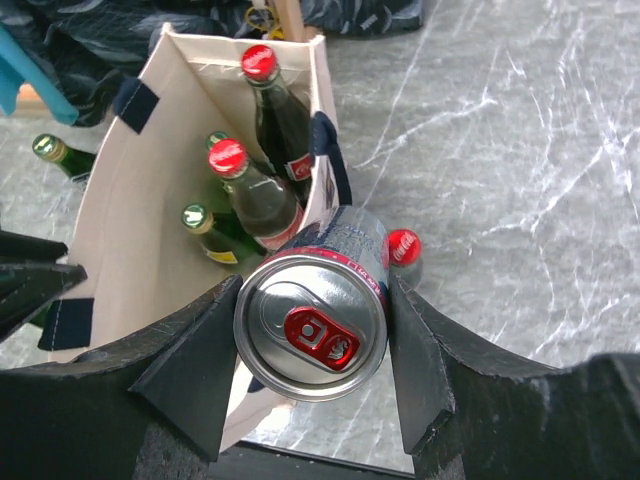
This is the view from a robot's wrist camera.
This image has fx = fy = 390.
the can seen at (310, 319) width, estimated: 4.9 cm
the cola bottle seen at (270, 212) z distance from camera: 34.5 cm
camera-nearest of the can seen at (310, 319) and the teal fabric seen at (18, 70): The can
the bag seen at (145, 265) distance to camera: 37.7 cm
